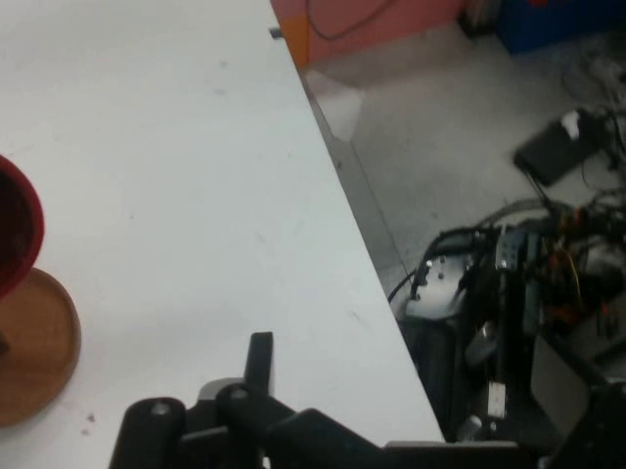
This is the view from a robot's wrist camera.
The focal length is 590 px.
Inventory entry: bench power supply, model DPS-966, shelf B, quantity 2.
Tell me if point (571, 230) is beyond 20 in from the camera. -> Yes.
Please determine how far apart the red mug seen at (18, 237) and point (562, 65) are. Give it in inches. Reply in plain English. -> Close to 50.2 in.
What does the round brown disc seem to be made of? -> It seems to be made of wood.
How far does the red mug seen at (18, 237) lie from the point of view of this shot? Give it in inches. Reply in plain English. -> The depth is 14.1 in.
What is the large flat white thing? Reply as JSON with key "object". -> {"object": "table"}
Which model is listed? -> The listed model is DPS-966.
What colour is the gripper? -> Mostly black
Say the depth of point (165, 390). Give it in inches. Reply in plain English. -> Maybe 19.6 in.
